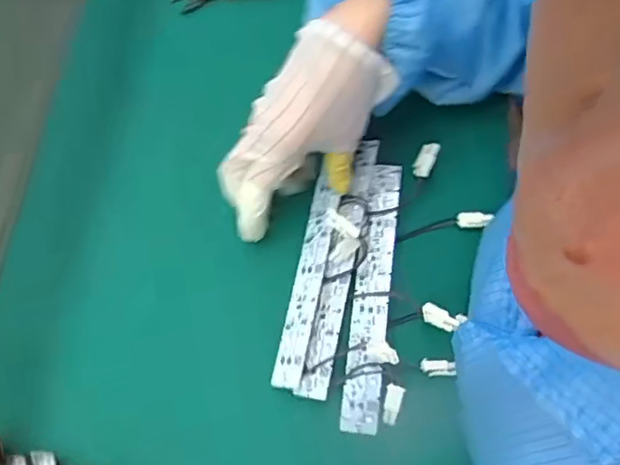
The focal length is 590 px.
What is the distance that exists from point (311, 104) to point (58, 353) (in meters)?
0.301

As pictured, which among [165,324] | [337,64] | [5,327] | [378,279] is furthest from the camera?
[165,324]

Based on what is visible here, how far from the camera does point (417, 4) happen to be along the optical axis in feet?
1.161

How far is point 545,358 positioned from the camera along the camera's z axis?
25.7 centimetres

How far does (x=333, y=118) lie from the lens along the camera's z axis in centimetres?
36.9

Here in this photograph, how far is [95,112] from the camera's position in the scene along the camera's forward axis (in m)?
0.486

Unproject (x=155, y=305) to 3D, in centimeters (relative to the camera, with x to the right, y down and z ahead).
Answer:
(-13.6, 6.4, 51.9)

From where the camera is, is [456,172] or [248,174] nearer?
[248,174]

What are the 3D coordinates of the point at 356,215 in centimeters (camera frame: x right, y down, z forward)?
(3.4, -1.2, 42.6)

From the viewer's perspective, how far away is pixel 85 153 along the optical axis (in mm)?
481

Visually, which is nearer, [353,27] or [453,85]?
[353,27]

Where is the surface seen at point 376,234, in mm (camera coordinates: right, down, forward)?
(48, 2, 426)

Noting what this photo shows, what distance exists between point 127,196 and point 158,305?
0.325 ft

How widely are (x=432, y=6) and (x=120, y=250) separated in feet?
1.050

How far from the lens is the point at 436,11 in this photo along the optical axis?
1.174 ft

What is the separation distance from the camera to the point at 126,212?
1.650ft

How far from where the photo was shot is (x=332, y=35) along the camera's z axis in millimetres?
353

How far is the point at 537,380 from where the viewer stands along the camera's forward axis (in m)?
0.254

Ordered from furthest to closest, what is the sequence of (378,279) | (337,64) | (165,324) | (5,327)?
(165,324) > (5,327) > (378,279) > (337,64)

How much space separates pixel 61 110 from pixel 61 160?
0.040 meters

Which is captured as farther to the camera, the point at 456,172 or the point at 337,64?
the point at 456,172

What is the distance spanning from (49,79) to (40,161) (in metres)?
0.330

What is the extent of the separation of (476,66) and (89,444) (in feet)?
1.385
